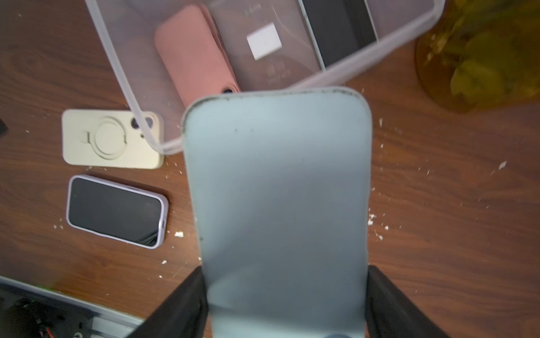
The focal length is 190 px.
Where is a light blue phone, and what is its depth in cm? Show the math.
Pixel: (277, 190)
Edge pixels: (193, 212), (367, 212)
Apparent size = 367 - 193 = 174 px
Physical size: about 6.8 cm
Distance from the camera = focal length * physical size / apparent size = 190 * 6.8 / 174 = 7.4 cm
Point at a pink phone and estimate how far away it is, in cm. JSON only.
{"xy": [193, 55], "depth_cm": 25.5}
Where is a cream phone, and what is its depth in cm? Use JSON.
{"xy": [113, 138], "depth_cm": 27.1}
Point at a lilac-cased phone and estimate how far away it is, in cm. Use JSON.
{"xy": [117, 210], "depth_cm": 27.6}
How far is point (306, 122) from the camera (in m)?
0.069
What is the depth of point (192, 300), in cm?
7.3
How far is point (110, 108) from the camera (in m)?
0.283
